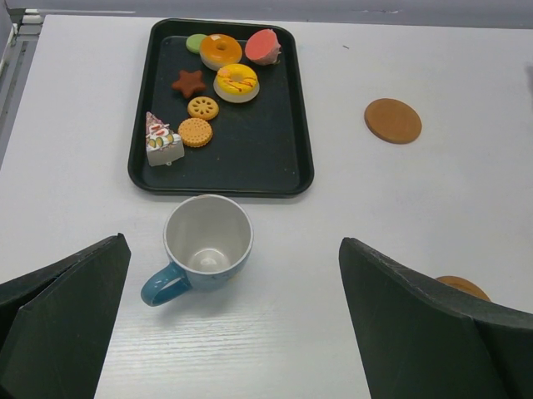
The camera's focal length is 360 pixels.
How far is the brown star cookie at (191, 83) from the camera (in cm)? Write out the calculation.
Actual span ≈ 4.4 cm
Opposite edges: (179, 74), (201, 91)
Span in the image = √((201 - 179)² + (91 - 74)²) = 28 px
Depth = focal length × actual span / span in the image = 360 × 4.4 / 28 = 56.6 cm
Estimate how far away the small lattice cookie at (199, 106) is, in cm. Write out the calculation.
Actual span ≈ 4.5 cm
Opposite edges: (188, 104), (218, 111)
Span in the image = √((218 - 188)² + (111 - 104)²) = 31 px
Depth = focal length × actual span / span in the image = 360 × 4.5 / 31 = 52.3 cm
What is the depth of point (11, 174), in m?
0.45
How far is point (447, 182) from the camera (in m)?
0.52
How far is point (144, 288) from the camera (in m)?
0.33
